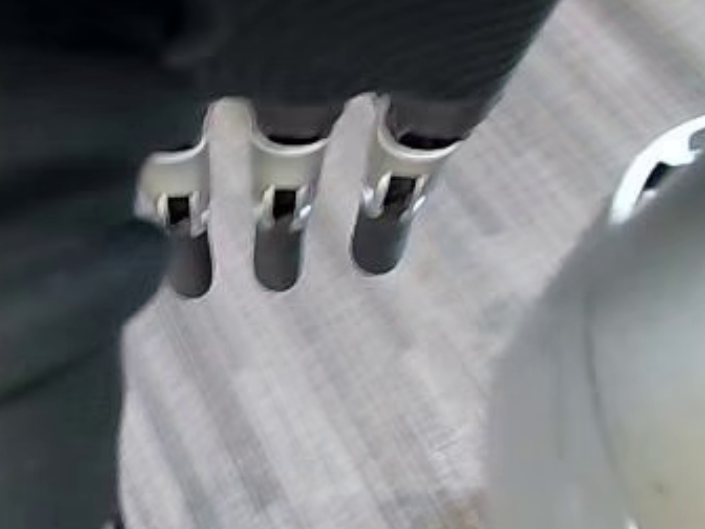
(1) From this vantage point, how far off is pixel (575, 13)?
Solution: 63.7 cm
(2) I want the depth gap: how far behind pixel (489, 76) is pixel (485, 339)?
Solution: 48.9 cm
(3) Now find how far pixel (489, 76) is from pixel (357, 13).
Solution: 3.5 cm
(4) distance pixel (634, 30) and pixel (399, 376)
Solution: 36.3 cm
(5) Find the distance between pixel (435, 364) and the camera.
Solution: 59.0 cm
(6) Check whether the distance from the camera to pixel (357, 13) exceeds 10 cm.
Solution: no
(7) Tell me the distance from the viewpoint to pixel (634, 30).
Solution: 61.9 cm
(8) Pixel (399, 376) — depth?
Solution: 59.5 cm
